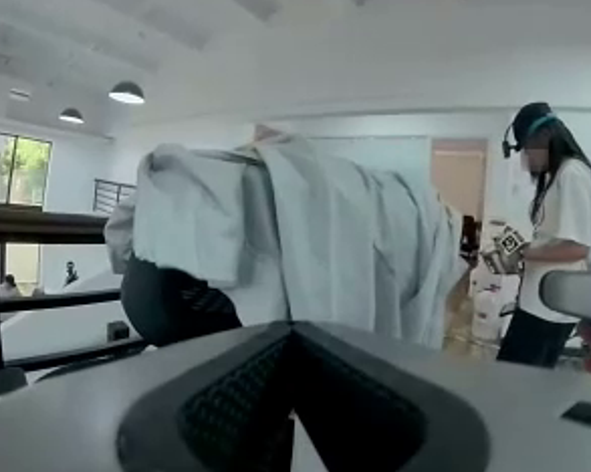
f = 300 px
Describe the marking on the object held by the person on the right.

A black and white square pattern

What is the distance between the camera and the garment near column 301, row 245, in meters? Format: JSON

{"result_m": 0.178}

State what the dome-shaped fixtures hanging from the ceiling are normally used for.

They are normally used to light a room.

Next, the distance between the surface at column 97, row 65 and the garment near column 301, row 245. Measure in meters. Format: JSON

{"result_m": 6.574}

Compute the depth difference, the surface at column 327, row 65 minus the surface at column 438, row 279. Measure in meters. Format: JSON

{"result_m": 2.989}

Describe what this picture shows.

Pale clothing or fabric is draped in front of a dark gripper in a bright white room, while a person in a dark cap and white shirt stands at the right holding a device.

